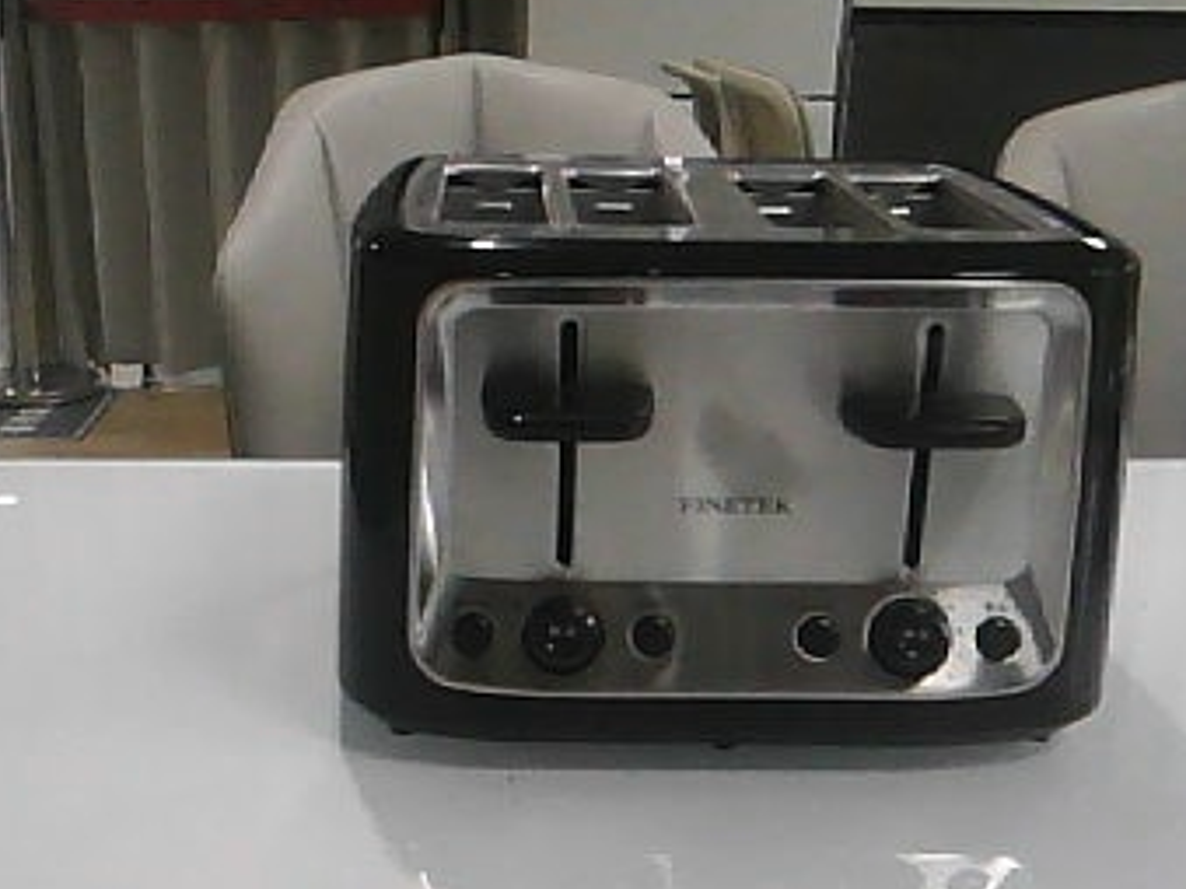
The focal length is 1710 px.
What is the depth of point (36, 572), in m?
0.75
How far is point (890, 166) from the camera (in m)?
0.72
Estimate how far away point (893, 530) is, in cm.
55.8
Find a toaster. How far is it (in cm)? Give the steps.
Pixel: (736, 442)
Edges: (342, 440), (1122, 458)
Apparent size = √((1122 - 342)² + (458 - 440)²) = 780 px
Actual size ≈ 25.1 cm
Depth = focal length · actual size / apparent size = 1710 · 25.1 / 780 = 55.0 cm
